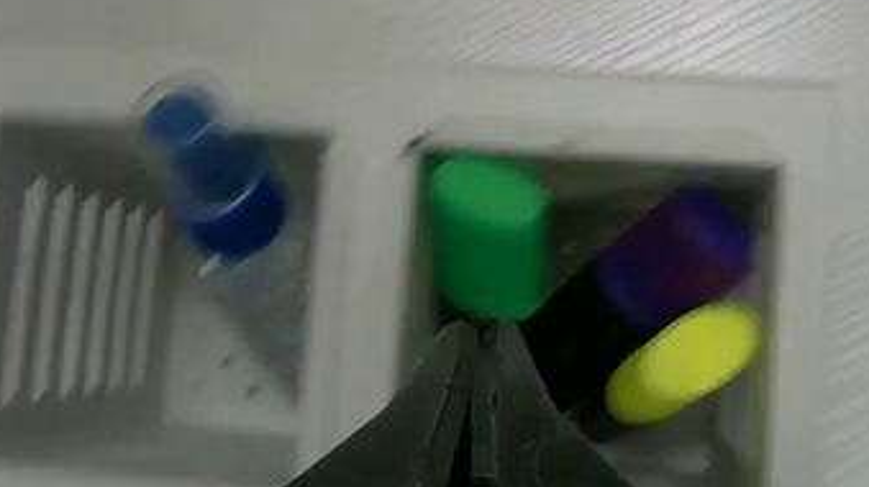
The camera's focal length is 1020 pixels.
**Question:** A cursor meant for the green cap at (x=490, y=206) was placed on the yellow cap at (x=711, y=344) by mistake. Which direction, as seen in this photo, corrects it: right or left?
**Answer:** Left.

**Question:** If I'm looking into the lens and want the green cap at (x=490, y=206) moved next to the blue cap at (x=226, y=203), do I move it to my right or left?
**Answer:** Right.

**Question:** After the blue cap at (x=226, y=203) and the yellow cap at (x=711, y=344) trade places, the blue cap at (x=226, y=203) ends up on which side of where it started in the image, left or right?
**Answer:** Right.

**Question:** Which of the yellow cap at (x=711, y=344) or the green cap at (x=490, y=206) sits with a smaller gap to the image's upper border?
**Answer:** The green cap.

